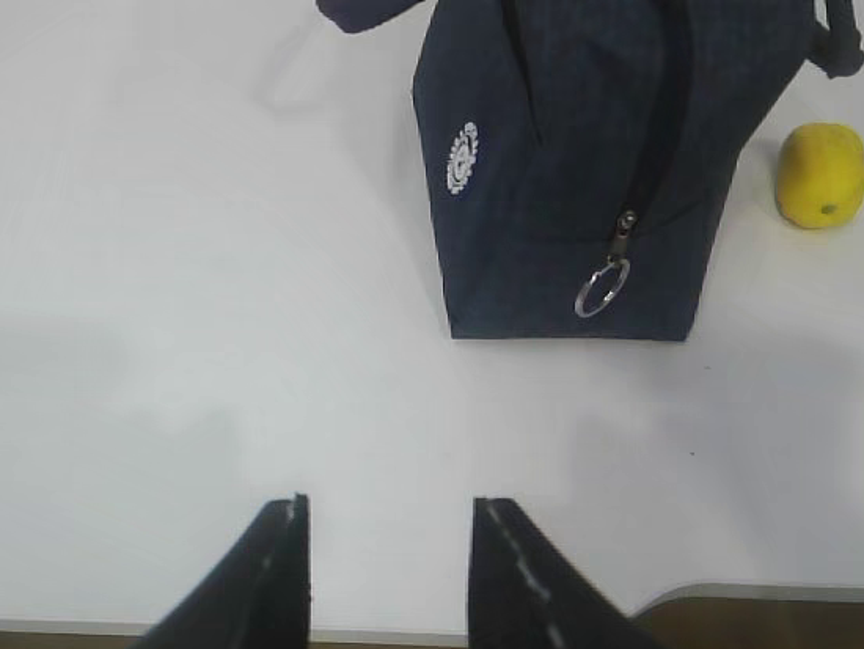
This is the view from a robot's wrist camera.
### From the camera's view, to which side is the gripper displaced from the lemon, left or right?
left

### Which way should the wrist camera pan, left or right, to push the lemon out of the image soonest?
left

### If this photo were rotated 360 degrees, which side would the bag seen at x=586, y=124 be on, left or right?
right

